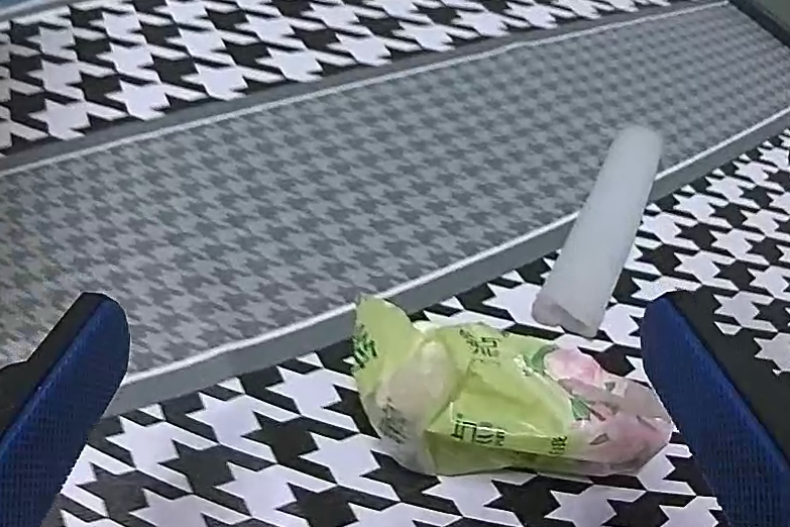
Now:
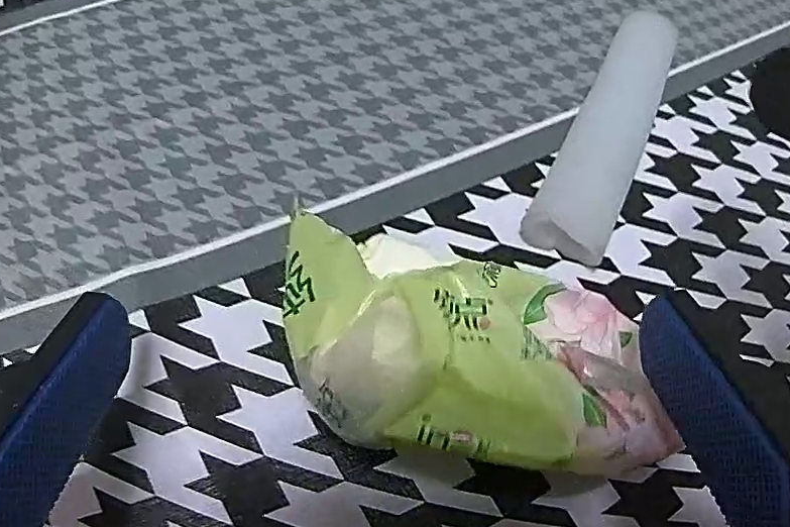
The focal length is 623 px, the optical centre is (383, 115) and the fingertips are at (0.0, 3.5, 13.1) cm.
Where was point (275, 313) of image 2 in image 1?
[343, 378]
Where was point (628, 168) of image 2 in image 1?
[619, 258]
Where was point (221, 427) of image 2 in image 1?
[303, 464]
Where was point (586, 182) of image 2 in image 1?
[584, 271]
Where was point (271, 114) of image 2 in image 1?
[331, 224]
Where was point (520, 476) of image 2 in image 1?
[535, 496]
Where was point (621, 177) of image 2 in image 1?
[613, 266]
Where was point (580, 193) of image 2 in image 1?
[579, 280]
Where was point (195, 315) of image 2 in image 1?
[279, 381]
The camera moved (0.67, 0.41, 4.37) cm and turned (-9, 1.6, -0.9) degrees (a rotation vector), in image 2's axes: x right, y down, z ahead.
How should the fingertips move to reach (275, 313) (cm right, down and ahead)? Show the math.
Same point in image 1: (343, 378)
Lens distortion: noticeable, but triangulation still works here
With the camera's turn undone = (343, 378) rotated by (9, -1.6, 0.9) degrees = (325, 269)
Shift in x = 325 − 275 = 50 px
Pixels from centre = 325 − 383 = -58 px
Depth = (focal length × move right − pixels from centre × move ahead) / shift = (623 × 0.67 − (-58) × 4.37) / 50 = (417.41 − (-253.46)) / 50 = 670.87 / 50 = 13.4 cm
Right of the camera ≈ -2.4 cm
Down from the camera ≈ 4.5 cm
From the fingertips = (right, down, depth) − fingertips = (-2.4, 4.5, 13.4) − (0.0, 3.5, 13.1) = (-2.4, 1.0, 0.3) cm
Between the fingers? maybe
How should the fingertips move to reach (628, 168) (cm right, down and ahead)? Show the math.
Same point in image 1: (619, 258)
Lens distortion: too large to triangulate
Estimated depth ≈ 16.3 cm
Right of the camera ≈ 6.8 cm
Down from the camera ≈ 1.5 cm
From the fingertips = (right, down, depth) − fingertips = (6.8, 1.5, 16.3) − (0.0, 3.5, 13.1) = (6.8, -2.0, 3.2) cm
Between the fingers? no
